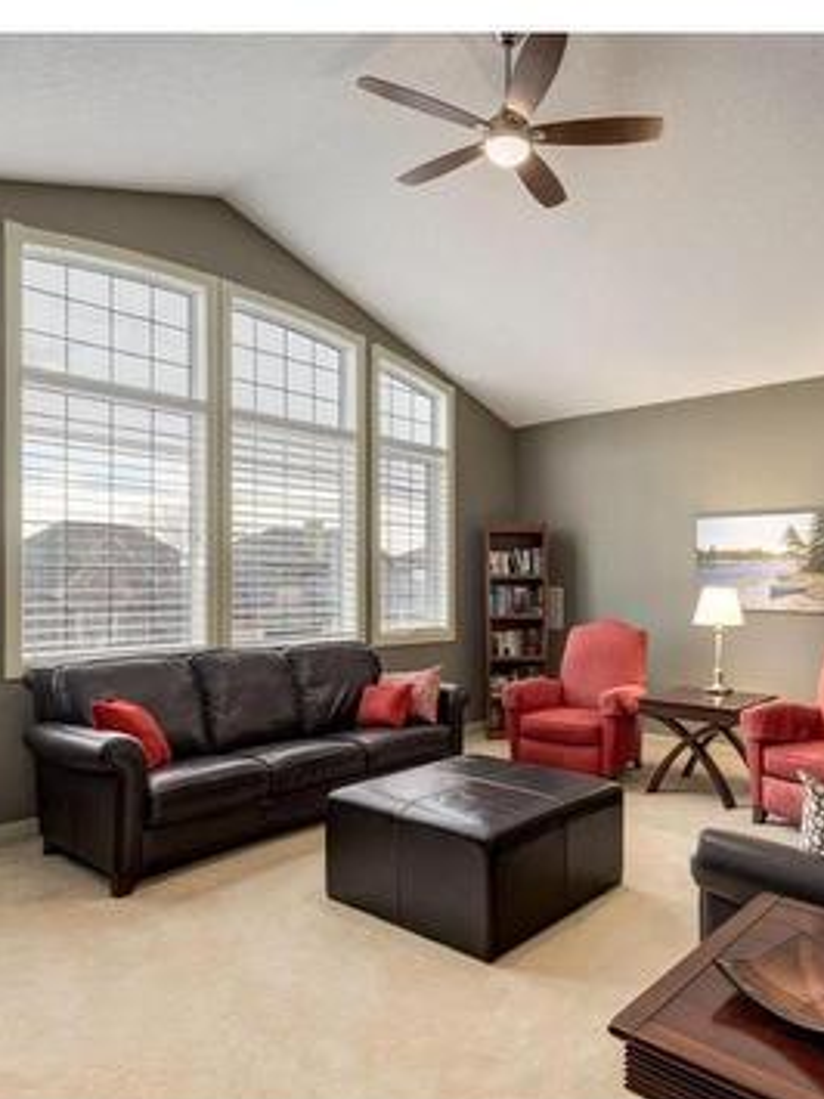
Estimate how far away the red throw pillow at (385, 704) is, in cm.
450.0
